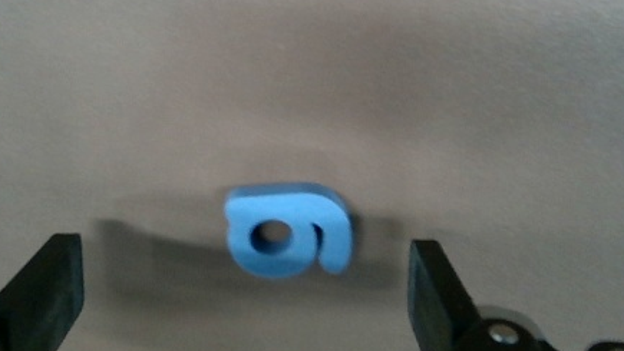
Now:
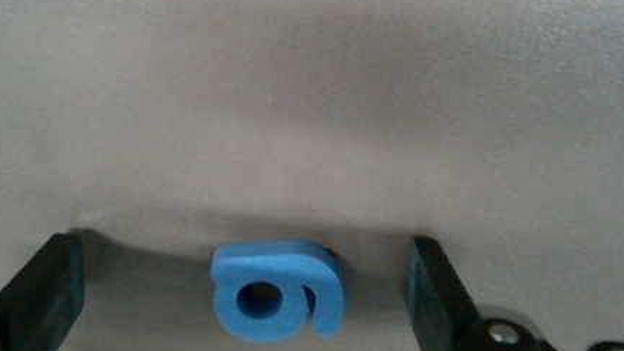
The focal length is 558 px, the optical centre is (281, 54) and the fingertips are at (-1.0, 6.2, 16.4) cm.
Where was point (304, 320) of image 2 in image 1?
[313, 256]
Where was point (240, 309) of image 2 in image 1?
[252, 246]
